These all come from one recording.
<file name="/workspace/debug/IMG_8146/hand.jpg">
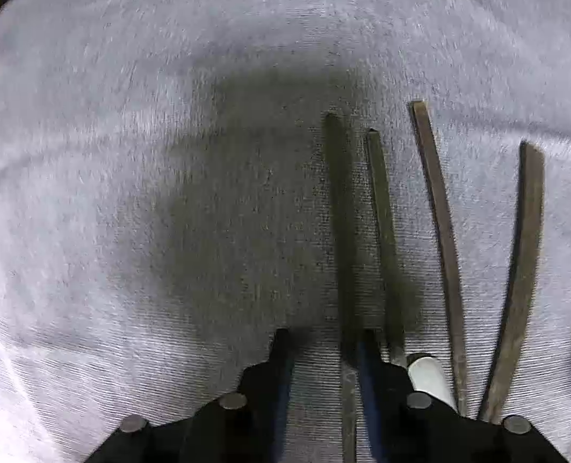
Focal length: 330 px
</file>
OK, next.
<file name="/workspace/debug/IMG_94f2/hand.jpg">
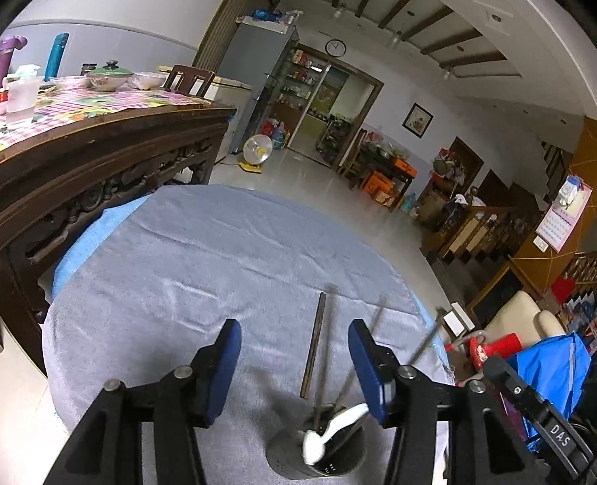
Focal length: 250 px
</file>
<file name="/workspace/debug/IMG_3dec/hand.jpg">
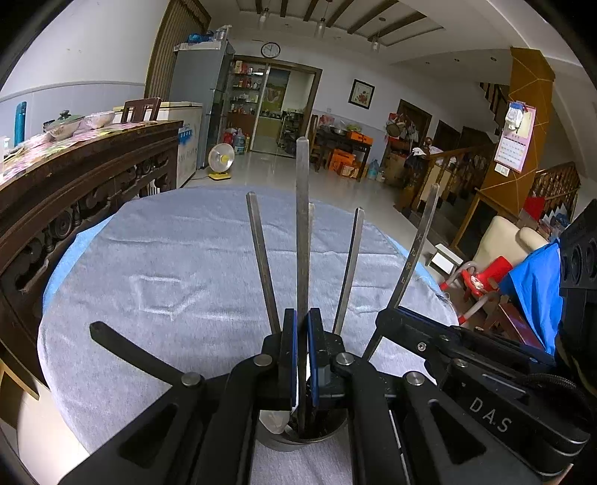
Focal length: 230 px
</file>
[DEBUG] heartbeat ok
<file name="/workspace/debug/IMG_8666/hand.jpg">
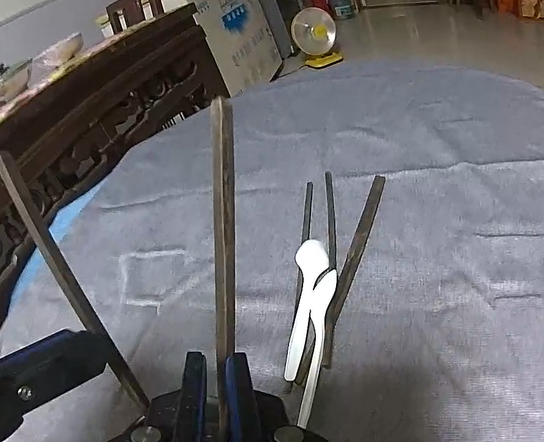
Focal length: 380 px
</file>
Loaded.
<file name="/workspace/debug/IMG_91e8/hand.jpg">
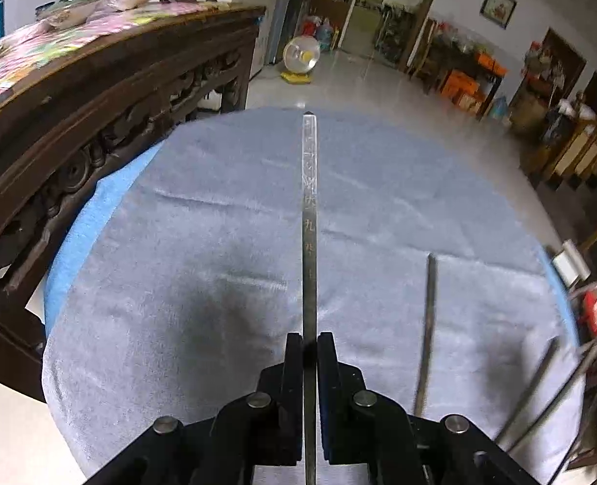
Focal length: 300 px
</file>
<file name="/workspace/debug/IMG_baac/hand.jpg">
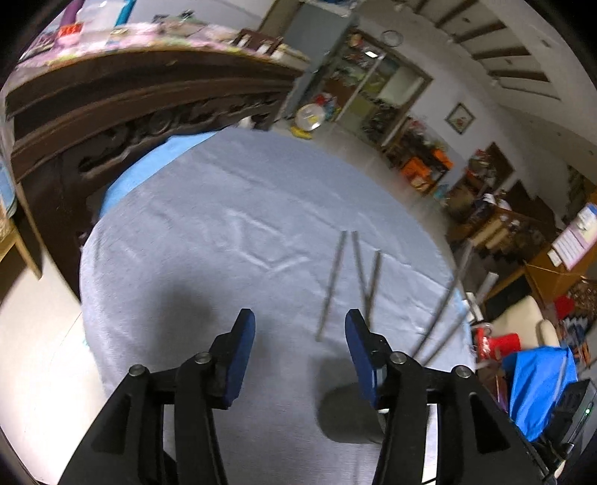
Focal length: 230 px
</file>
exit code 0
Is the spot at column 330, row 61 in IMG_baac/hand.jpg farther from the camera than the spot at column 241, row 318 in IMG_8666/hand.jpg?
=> Yes
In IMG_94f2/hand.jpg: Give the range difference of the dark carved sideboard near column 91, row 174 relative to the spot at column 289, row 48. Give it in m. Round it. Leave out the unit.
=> -2.14
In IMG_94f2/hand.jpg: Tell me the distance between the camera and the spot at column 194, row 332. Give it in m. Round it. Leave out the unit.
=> 0.31
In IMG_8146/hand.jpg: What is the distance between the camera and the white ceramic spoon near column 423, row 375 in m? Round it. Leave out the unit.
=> 0.11
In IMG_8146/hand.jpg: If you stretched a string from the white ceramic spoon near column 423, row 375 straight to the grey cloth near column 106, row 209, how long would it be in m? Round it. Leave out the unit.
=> 0.15
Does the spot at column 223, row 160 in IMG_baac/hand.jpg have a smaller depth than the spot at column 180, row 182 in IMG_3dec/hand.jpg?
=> Yes
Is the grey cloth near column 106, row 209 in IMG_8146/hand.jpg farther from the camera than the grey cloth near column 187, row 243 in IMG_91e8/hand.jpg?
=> No
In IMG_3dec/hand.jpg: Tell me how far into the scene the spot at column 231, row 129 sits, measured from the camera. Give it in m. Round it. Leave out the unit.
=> 3.57
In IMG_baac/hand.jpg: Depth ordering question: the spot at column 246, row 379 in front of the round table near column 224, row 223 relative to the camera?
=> Yes
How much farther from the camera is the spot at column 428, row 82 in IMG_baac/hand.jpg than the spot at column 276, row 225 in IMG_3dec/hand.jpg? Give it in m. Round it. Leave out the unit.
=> 2.25
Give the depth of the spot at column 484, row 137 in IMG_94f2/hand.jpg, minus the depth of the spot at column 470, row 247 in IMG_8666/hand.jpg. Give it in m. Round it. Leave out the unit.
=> 3.45
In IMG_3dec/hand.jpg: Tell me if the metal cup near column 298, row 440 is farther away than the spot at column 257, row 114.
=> No
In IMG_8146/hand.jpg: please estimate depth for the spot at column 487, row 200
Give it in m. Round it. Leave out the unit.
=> 0.12
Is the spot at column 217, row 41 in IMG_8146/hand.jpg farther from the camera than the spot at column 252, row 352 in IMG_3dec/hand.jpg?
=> No
